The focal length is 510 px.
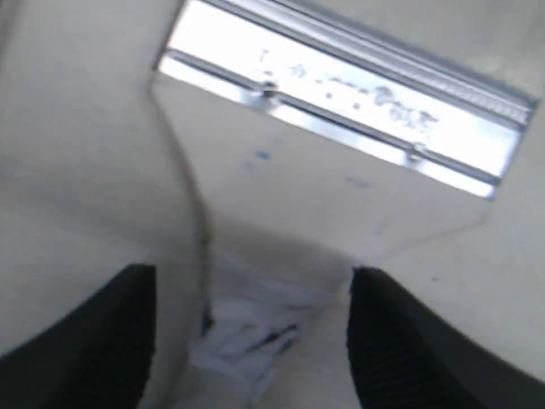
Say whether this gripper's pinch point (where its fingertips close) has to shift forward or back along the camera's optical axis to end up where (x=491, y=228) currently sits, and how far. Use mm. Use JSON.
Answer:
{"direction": "forward", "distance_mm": 24}

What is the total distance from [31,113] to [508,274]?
0.443 feet

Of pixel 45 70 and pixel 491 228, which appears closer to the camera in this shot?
pixel 45 70

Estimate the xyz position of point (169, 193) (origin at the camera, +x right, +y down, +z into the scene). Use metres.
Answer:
(-0.027, -0.003, 0.132)

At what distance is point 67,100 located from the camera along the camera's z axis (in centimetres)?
12.5

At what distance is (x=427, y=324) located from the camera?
0.300 feet

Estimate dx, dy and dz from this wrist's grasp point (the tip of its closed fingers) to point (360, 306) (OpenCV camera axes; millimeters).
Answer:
(23, -1, -9)

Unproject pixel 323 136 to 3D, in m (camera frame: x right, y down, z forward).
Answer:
(0.014, -0.018, 0.135)

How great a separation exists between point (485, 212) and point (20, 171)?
0.407 feet

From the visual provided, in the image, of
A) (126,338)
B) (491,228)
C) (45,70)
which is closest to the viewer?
(126,338)

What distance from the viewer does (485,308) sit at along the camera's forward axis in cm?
14.8

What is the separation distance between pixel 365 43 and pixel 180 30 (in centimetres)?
4.8

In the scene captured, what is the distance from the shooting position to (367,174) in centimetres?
13.8

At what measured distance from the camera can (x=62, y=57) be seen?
12.4 centimetres

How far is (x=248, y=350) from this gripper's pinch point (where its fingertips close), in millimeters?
24

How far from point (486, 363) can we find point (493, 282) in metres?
0.074

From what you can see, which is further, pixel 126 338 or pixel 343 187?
pixel 343 187

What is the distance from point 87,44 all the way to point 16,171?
0.037 m

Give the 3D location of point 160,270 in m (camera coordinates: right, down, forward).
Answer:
(-0.030, 0.017, 0.134)

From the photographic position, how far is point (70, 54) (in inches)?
4.89

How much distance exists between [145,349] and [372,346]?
47mm

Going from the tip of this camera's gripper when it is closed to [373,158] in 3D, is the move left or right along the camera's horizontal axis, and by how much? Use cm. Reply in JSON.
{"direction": "right", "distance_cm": 3.1}

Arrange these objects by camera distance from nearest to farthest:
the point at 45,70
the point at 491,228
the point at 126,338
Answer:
the point at 126,338, the point at 45,70, the point at 491,228

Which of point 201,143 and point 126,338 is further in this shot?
point 201,143

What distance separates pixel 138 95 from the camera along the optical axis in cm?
12.8

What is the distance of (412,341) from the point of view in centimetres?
8.6

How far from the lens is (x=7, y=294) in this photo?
12.9 cm
